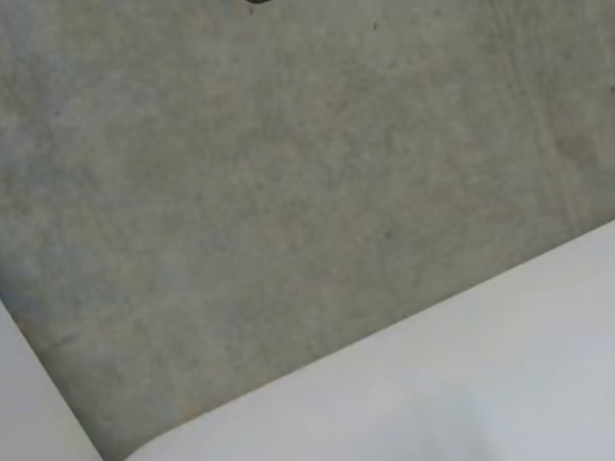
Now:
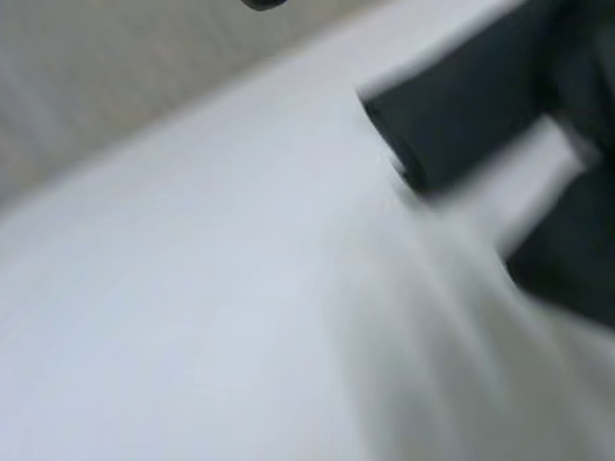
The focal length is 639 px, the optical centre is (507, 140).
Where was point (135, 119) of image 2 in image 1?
[290, 356]
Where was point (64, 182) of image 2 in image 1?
[216, 415]
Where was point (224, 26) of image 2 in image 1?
[386, 274]
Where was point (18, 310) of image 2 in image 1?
out of view
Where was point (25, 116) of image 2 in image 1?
[197, 347]
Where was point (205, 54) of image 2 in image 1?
[364, 298]
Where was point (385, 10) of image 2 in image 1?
[537, 269]
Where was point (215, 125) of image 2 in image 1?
[369, 382]
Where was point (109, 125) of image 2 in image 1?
[266, 360]
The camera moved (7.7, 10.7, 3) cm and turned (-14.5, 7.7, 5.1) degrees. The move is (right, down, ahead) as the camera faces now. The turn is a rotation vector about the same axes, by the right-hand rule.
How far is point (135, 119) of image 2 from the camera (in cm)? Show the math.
Match in image 1: (290, 356)
Lens distortion: small
With the camera's turn undone = (290, 356) rotated by (14.5, -7.7, -5.1) degrees = (218, 215)
Disparity in y = 215 − 119 = 96 px
Pixels from centre = 215 − 140 = 75 px
Depth = (focal length × move down − pixels from centre × move ahead) ÷ disparity = (639 × 10.7 − 75 × 3) ÷ 96 = (6837.3 − 225) ÷ 96 = 6612.3 ÷ 96 = 68.9 cm
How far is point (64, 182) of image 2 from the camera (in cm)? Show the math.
Match in image 1: (216, 415)
Lens distortion: too large to triangulate
Depth ≈ 65.0 cm
